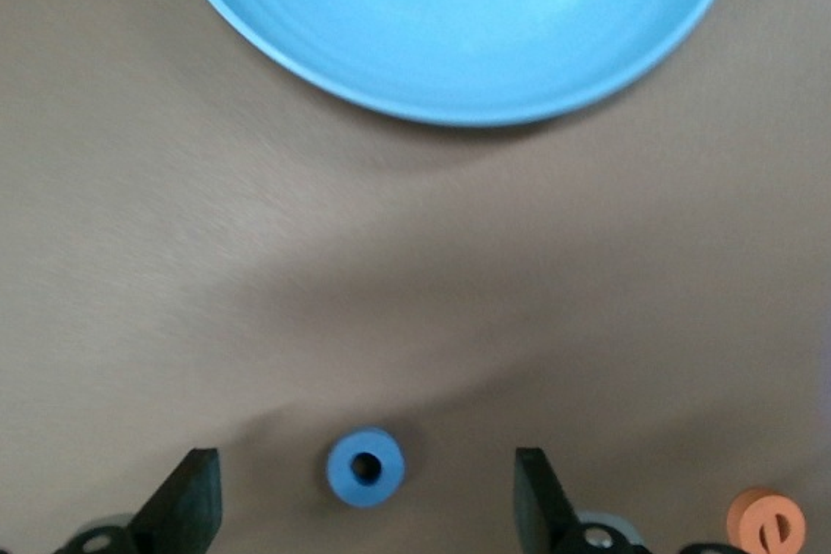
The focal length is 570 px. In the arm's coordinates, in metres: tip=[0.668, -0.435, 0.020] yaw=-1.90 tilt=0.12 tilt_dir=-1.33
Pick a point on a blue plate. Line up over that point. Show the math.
Blue plate: pixel (296, 54)
Spot straight below the gripper: (364, 437)
Gap right in the image: about -0.018 m
Gap up in the image: about 0.125 m
Image right, in the arm's axes = (cos(yaw), sin(yaw)) = (cos(-1.90), sin(-1.90)) = (-0.323, -0.946)
Image up, in the arm's axes = (-sin(yaw), cos(yaw)) = (0.946, -0.323)
Move = gap right * image right + gap up * image up = -0.018 * (-0.323, -0.946) + 0.125 * (0.946, -0.323) = (0.124, -0.023) m
Target = tip + move = (0.668, -0.435) + (0.124, -0.023) = (0.792, -0.458) m
Length of the move = sqrt(0.124^2 + (-0.023)^2) = 0.126 m
Lined up to begin with (within 0.02 m)? 0.126 >= 0.02, so no
